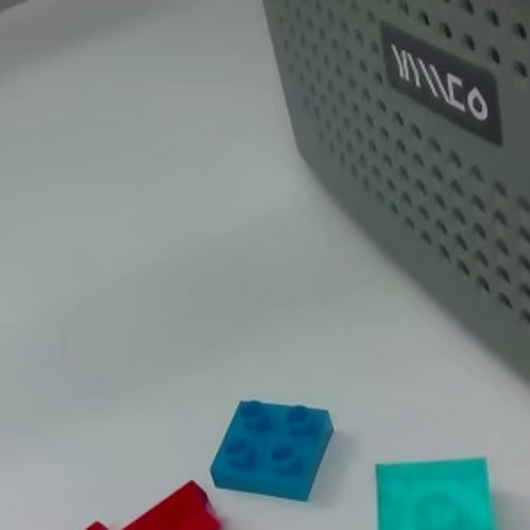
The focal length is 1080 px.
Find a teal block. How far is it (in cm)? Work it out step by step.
Location: (436, 513)
Edge pixels: (376, 518), (494, 513)
Apparent size = √((494 − 376)² + (518 − 513)²) = 118 px
Actual size ≈ 3.2 cm
Depth = focal length × actual size ÷ apparent size = 1080 × 3.2 ÷ 118 = 29.3 cm
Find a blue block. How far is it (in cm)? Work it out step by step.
Location: (272, 448)
Edge pixels: (222, 441), (322, 457)
Apparent size = √((322 − 222)² + (457 − 441)²) = 101 px
Actual size ≈ 3.2 cm
Depth = focal length × actual size ÷ apparent size = 1080 × 3.2 ÷ 101 = 34.2 cm
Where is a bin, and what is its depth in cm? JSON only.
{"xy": [473, 149], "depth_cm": 30.1}
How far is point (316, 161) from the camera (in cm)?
44.1
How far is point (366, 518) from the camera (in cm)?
32.8
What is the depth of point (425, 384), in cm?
36.0
